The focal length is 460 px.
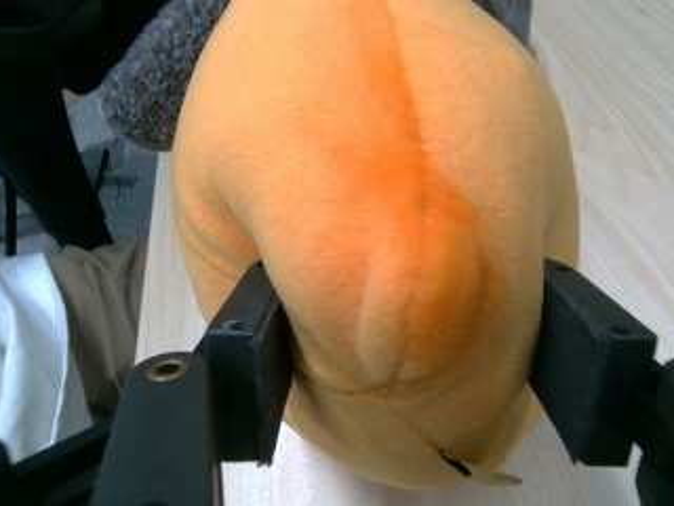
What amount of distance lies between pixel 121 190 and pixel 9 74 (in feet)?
3.326

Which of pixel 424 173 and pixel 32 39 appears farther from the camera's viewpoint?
pixel 32 39

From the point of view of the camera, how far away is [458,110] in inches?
2.71

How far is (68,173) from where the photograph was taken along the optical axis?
18.08 inches

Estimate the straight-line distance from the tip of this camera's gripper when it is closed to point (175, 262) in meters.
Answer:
0.154

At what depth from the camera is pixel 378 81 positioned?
0.232 feet

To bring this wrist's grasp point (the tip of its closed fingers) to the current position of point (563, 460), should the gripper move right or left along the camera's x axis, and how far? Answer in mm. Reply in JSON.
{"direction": "right", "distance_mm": 62}

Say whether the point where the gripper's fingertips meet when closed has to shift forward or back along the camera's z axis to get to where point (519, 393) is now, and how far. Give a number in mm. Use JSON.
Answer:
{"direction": "back", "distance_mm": 25}

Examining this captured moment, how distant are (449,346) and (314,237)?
27 mm

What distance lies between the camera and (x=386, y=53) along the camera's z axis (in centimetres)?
7.1

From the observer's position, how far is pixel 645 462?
0.215 ft

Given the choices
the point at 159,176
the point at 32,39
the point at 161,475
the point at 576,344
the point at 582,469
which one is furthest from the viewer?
the point at 32,39

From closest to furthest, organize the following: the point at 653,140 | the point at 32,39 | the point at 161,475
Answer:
the point at 161,475
the point at 653,140
the point at 32,39

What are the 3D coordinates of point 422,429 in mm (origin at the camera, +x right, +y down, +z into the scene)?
(16, 32, 83)

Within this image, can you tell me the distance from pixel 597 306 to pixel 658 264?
5.93 inches

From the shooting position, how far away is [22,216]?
128.6 cm

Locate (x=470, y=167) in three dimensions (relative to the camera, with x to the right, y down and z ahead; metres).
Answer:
(0.021, -0.013, 0.069)

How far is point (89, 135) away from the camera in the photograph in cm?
150.1

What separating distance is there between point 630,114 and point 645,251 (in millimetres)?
100

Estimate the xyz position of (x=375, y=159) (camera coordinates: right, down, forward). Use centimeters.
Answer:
(0.6, -1.4, 6.9)

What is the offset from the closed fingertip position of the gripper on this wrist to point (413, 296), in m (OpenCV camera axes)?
(-0.004, 0.000, -0.046)

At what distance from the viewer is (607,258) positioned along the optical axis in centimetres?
19.6

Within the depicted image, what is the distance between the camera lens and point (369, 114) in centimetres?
7.0

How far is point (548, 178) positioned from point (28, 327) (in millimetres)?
322

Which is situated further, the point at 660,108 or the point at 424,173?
the point at 660,108

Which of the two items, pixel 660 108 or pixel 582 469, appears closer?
pixel 582 469

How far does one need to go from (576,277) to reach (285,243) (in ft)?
0.183
